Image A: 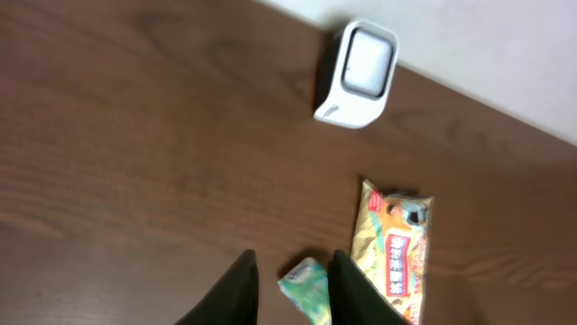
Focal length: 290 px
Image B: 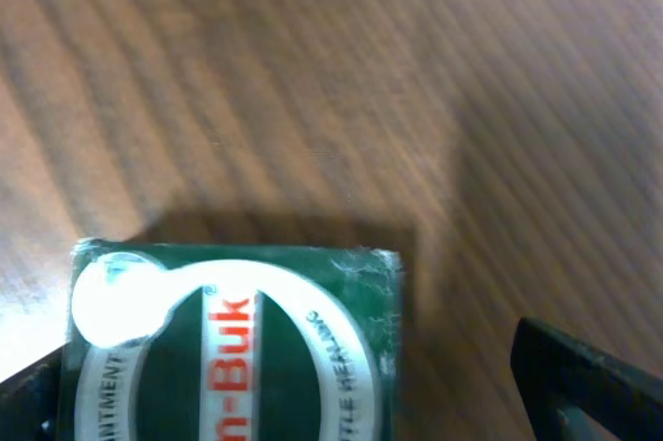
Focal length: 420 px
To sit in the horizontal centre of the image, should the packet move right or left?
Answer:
right
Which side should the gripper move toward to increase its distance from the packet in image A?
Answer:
left
